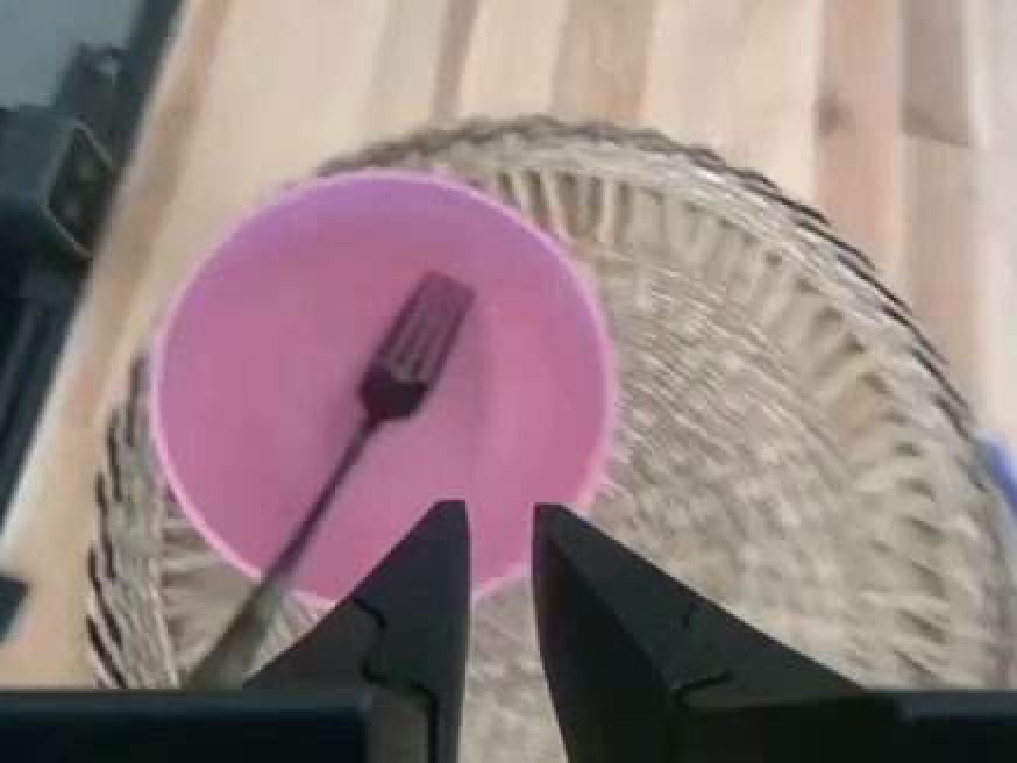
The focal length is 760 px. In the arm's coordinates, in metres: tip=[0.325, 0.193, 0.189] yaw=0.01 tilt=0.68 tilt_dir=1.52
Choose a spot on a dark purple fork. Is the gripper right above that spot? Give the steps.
Dark purple fork: pixel (380, 401)
Spot straight below the gripper: (432, 607)
Error right in the picture ≈ -0.020 m
Error up in the picture ≈ 0.074 m
Picture right, in the arm's axes = (cos(yaw), sin(yaw)) = (cos(0.01), sin(0.01)) = (1.000, 0.010)
Picture up, in the arm's axes = (-sin(yaw), cos(yaw)) = (-0.010, 1.000)
Move = error right × picture right + error up × picture up = -0.020 × (1.000, 0.010) + 0.074 × (-0.010, 1.000) = (-0.021, 0.074) m
Goal = tip + move = (0.325, 0.193) + (-0.021, 0.074) = (0.304, 0.267) m
Distance to move = √((-0.021)² + 0.074²) = 0.077 m
Lined up (within 0.02 m)? 0.077 ≥ 0.02, so no
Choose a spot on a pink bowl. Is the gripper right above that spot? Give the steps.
Pink bowl: pixel (496, 284)
Spot straight below the gripper: (432, 607)
Error right in the picture ≈ 0.022 m
Error up in the picture ≈ 0.115 m
Picture right, in the arm's axes = (cos(yaw), sin(yaw)) = (cos(0.01), sin(0.01)) = (1.000, 0.010)
Picture up, in the arm's axes = (-sin(yaw), cos(yaw)) = (-0.010, 1.000)
Move = error right × picture right + error up × picture up = 0.022 × (1.000, 0.010) + 0.115 × (-0.010, 1.000) = (0.021, 0.115) m
Goal = tip + move = (0.325, 0.193) + (0.021, 0.115) = (0.346, 0.308) m
Distance to move = √(0.021² + 0.115²) = 0.117 m
Lined up (within 0.02 m)? 0.117 ≥ 0.02, so no
